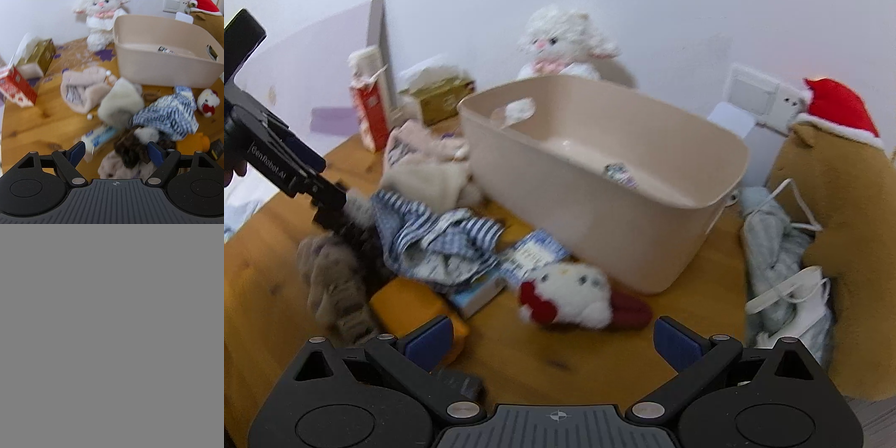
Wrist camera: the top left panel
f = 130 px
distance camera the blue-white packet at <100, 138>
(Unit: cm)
Depth: 23.6 centimeters.
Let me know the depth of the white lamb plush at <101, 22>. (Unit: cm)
I'd estimate 31.4 centimeters.
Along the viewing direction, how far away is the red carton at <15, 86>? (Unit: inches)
Maybe 9.0 inches.
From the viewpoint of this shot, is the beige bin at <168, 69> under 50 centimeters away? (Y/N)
Y
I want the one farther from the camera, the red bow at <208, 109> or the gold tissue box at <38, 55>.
The more distant is the gold tissue box.
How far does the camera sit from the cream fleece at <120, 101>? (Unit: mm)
It's roughly 225 millimeters from the lens.
